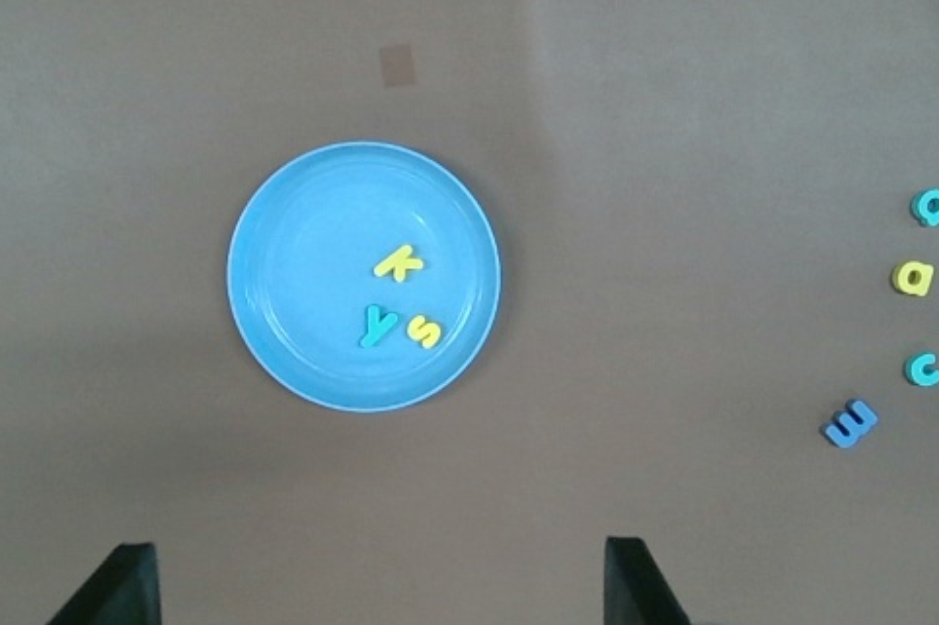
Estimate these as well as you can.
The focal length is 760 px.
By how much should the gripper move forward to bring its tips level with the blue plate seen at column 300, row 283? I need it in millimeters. Roughly 404 millimeters ahead of the tips.
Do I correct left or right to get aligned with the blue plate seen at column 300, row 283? Hmm, left.
